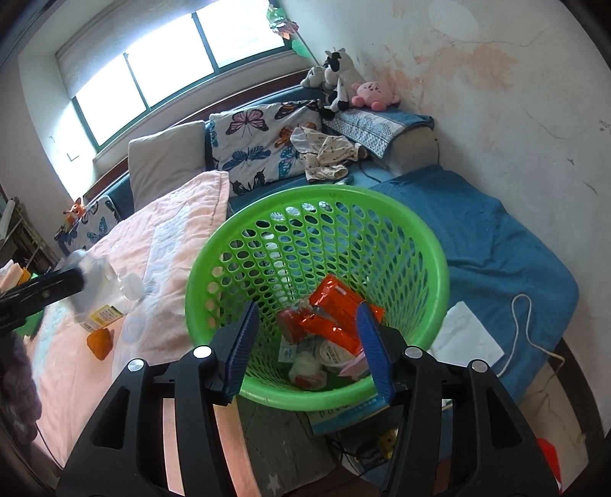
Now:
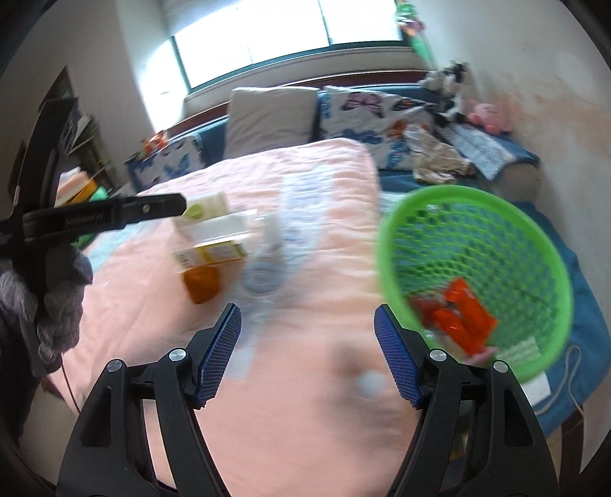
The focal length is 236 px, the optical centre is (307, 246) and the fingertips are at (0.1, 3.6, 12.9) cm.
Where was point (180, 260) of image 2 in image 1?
[87, 328]
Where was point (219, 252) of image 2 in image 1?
[105, 315]
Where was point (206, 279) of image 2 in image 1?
[100, 340]
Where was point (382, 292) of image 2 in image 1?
[188, 327]
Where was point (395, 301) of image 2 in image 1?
[195, 332]
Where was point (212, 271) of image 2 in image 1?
[104, 332]
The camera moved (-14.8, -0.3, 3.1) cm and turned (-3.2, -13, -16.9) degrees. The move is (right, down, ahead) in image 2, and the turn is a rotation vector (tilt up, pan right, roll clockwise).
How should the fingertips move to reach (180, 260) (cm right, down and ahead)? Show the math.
In image 1: (87, 328)
Lens distortion: too large to triangulate
Estimated depth ≈ 29.1 cm
Right of the camera ≈ -17.5 cm
Down from the camera ≈ 2.0 cm
From the fingertips = (right, down, depth) − fingertips = (-17.5, 2.0, 29.1) − (0.1, 3.6, 12.9) = (-17.6, -1.6, 16.2) cm
Between the fingers? no
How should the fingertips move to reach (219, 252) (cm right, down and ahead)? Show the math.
In image 1: (105, 315)
Lens distortion: too large to triangulate
Estimated depth ≈ 28.4 cm
Right of the camera ≈ -11.1 cm
Down from the camera ≈ 0.7 cm
From the fingertips = (right, down, depth) − fingertips = (-11.1, 0.7, 28.4) − (0.1, 3.6, 12.9) = (-11.2, -2.9, 15.5) cm
Between the fingers? no
